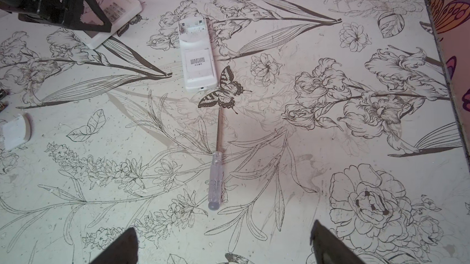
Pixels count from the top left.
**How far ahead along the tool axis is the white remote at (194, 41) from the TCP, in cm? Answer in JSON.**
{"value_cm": 30.4}

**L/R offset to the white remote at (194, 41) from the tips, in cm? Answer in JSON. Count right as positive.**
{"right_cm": -4.8}

